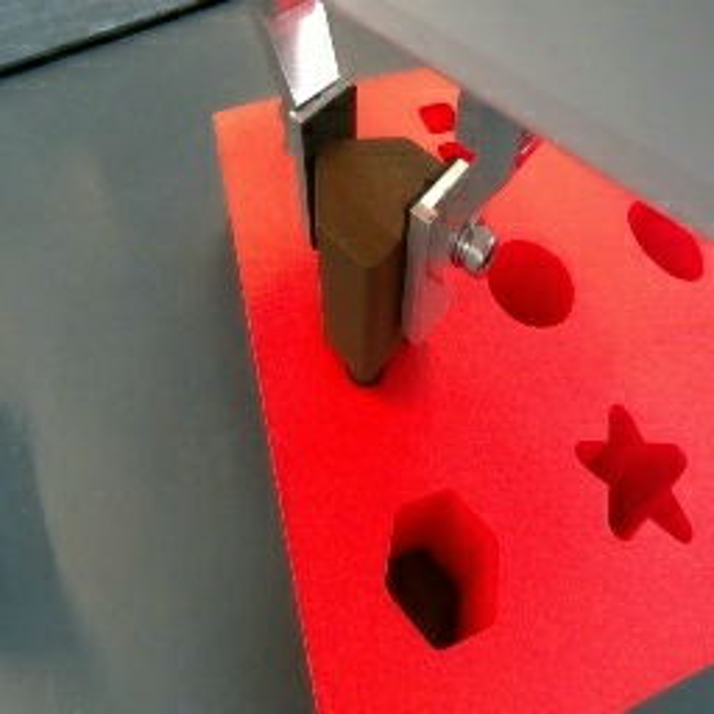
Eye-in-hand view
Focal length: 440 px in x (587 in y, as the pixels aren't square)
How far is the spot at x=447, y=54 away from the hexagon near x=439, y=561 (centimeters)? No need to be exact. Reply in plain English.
Somewhere around 14 cm.
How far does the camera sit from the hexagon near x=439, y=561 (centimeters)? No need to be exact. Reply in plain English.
Roughly 17 cm from the viewpoint.
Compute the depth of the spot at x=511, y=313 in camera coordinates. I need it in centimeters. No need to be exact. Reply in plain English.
20 cm or so.
